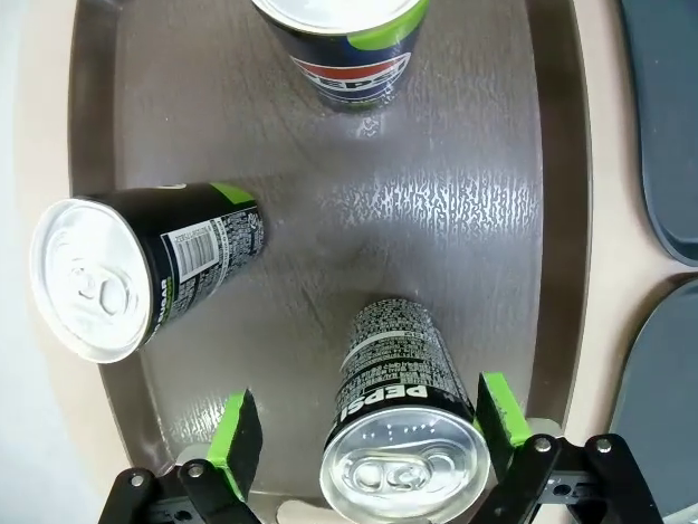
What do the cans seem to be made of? They seem to be made of metal.
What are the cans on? They are on a shiny greyish-brown tray with raised edges.
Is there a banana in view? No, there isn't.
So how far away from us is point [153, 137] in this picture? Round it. 0.21 m.
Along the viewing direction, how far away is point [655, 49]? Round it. 0.18 m.
